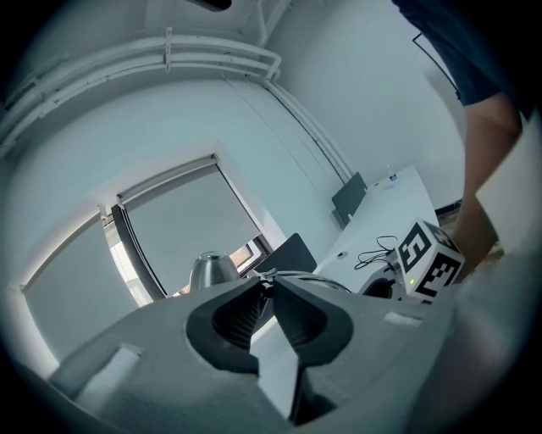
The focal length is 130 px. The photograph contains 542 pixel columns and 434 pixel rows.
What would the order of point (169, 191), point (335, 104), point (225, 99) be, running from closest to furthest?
1. point (169, 191)
2. point (225, 99)
3. point (335, 104)

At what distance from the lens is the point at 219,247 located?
74.4cm

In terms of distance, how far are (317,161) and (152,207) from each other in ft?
4.60

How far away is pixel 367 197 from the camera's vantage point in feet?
3.53

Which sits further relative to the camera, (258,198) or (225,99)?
(225,99)

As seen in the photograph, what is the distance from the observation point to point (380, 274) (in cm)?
17.9

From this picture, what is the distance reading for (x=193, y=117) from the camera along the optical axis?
72.9 centimetres

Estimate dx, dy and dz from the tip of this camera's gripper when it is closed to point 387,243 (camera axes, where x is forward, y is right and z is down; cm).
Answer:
(35.7, 53.8, 7.9)

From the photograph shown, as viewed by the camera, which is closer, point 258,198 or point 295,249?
point 295,249

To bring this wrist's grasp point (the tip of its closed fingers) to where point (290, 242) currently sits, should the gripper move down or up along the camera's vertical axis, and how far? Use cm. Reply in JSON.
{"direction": "down", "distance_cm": 8.7}

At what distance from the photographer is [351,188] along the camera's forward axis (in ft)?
3.50

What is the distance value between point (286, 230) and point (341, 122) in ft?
4.82

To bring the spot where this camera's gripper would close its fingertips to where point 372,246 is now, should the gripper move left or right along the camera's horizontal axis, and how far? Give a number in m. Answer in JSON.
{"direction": "right", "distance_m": 0.499}

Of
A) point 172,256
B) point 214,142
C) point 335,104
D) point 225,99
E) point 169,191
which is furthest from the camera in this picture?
point 335,104

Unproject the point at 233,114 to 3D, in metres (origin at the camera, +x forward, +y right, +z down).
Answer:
(0.897, -0.316, -0.863)

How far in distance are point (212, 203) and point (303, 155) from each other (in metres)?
0.89

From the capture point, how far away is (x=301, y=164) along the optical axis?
1034 millimetres

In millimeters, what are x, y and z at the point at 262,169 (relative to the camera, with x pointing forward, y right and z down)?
(823, -56, -309)

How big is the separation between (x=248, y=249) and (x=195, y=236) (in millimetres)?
549

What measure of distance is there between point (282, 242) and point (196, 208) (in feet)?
1.91

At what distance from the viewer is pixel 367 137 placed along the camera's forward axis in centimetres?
109.7

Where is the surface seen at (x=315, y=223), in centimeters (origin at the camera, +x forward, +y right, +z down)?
(88.9, 32.3, 5.7)

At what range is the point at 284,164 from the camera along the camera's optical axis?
94.1cm

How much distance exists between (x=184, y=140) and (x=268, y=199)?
66.9 centimetres

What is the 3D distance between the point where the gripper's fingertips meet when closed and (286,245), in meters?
0.53

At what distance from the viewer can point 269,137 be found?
976 mm

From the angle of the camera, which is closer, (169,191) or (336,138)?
(169,191)
